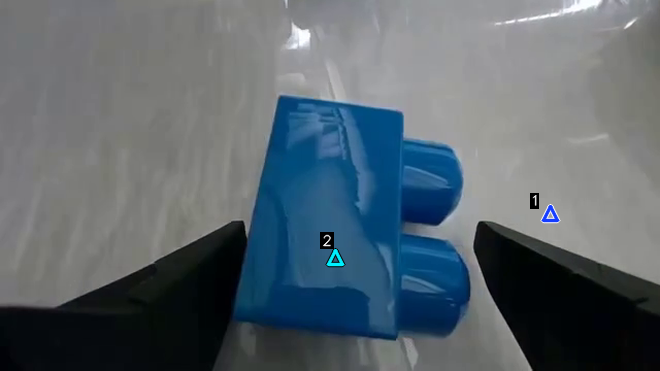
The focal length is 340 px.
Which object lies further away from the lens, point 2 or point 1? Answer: point 1
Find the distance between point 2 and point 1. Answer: 9.5 centimeters
